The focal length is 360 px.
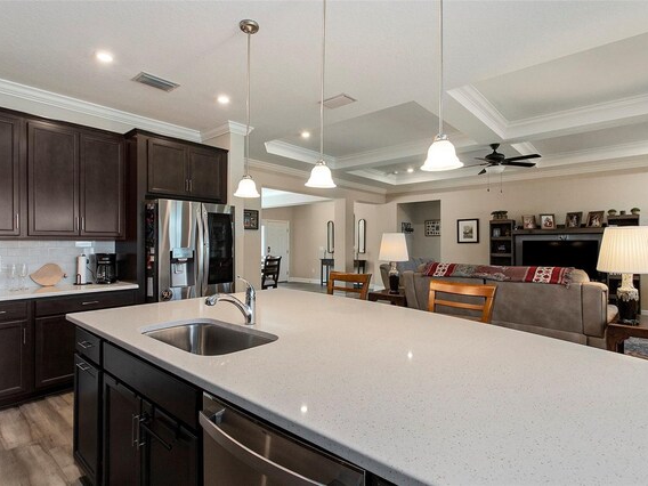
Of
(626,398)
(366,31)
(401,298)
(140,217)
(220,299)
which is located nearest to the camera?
(626,398)

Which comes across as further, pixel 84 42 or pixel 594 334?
pixel 594 334

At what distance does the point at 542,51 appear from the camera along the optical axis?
2.49 meters

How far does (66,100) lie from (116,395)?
299 centimetres

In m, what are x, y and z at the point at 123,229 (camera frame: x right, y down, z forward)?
(-1.95, -0.13, 3.54)

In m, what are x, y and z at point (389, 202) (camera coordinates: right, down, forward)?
(1.64, -1.01, 9.08)

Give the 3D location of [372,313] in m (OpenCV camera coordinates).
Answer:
(0.27, 0.39, 2.01)

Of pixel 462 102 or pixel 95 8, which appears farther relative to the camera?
pixel 462 102

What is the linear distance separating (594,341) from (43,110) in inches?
206

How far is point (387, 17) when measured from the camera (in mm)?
2140

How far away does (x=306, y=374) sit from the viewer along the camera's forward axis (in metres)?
1.10

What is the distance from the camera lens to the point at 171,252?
338 centimetres

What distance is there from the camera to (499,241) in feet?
23.7

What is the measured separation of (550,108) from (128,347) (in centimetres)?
474

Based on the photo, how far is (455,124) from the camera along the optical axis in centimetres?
409

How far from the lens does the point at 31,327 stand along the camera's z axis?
2825mm

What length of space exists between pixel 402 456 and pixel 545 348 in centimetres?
97

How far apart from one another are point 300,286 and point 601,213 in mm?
6812

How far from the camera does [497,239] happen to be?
7132 millimetres

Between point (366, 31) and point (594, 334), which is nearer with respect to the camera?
point (366, 31)

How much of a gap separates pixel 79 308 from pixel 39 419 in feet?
2.76

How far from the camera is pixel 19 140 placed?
2932mm

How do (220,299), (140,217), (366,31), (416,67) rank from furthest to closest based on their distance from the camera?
(140,217) → (416,67) → (366,31) → (220,299)
